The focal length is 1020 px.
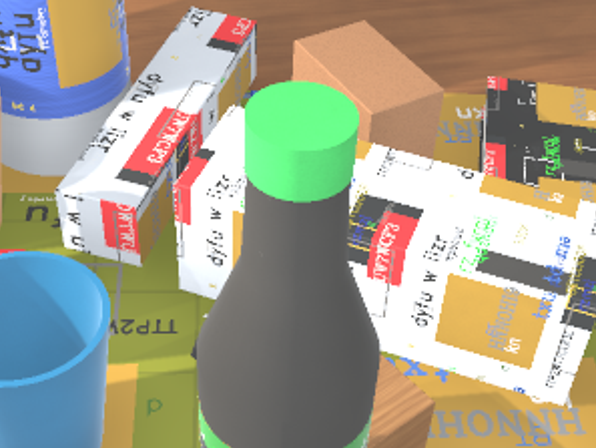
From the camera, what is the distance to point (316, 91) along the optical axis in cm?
27.8

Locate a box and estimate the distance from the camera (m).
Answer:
[155, 137], 0.561 m

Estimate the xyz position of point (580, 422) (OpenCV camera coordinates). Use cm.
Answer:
(13.6, 9.5, 48.2)

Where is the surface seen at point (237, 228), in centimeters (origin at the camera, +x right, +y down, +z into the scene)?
(-2.8, 0.2, 49.1)

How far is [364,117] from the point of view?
546 millimetres

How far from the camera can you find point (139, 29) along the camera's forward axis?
2.358 ft

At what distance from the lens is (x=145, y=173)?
539 millimetres

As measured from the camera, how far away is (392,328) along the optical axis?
0.497 metres

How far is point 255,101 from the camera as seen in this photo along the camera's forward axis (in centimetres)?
27.3

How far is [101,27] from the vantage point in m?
0.553

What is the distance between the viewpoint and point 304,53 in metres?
0.580
